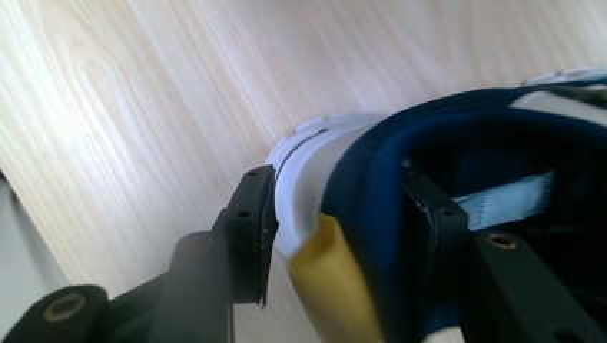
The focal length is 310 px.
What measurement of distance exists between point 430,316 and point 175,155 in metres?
0.144

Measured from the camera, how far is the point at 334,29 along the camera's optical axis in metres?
0.163

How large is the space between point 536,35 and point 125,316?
0.212 metres

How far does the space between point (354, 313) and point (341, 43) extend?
13.6 cm

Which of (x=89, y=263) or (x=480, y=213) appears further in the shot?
(x=89, y=263)

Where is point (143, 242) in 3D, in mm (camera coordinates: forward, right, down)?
(173, -89, 40)

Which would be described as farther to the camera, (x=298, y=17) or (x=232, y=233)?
(x=298, y=17)

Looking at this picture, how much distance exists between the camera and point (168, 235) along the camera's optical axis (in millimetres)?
173

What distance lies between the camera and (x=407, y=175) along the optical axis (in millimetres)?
92

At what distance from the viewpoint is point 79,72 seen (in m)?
0.167

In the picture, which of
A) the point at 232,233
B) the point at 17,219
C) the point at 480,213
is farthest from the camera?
the point at 17,219

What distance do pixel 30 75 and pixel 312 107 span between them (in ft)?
0.507

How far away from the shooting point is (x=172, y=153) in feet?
0.556

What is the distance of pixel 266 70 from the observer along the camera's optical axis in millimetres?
166

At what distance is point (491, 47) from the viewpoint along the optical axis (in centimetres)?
16.3

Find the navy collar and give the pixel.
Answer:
(387,150)

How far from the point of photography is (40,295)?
238mm

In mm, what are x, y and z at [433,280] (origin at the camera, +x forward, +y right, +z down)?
(76, 32, 27)
